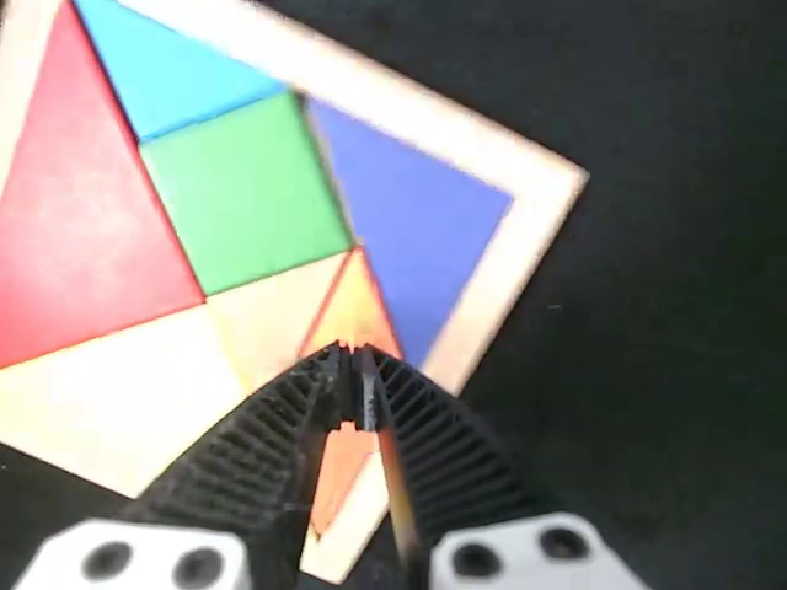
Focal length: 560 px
Suppose you stand behind the camera facing the same way. Which shoulder, left or right, is the green square farther from?
A) left B) right
Answer:
B
Name the side of the light blue triangle at (x=174, y=82) where the small orange triangle at (x=353, y=316) isn't, right or left.
A) left B) right
Answer:
A
If the small orange triangle at (x=353, y=316) tows the light blue triangle at (x=174, y=82) behind it, which way is the pair heading in the image, left or right?
A) left B) right
Answer:
B
Sweeping across the image from its right edge, which of the red triangle at (x=94, y=264) or the green square would the gripper draw level with first?
A) the green square B) the red triangle
Answer:
A
Starting a slow upward pan at the bottom of the picture, which would a viewer see before the other: the small orange triangle at (x=353, y=316) or the green square?
A) the small orange triangle B) the green square
Answer:
A
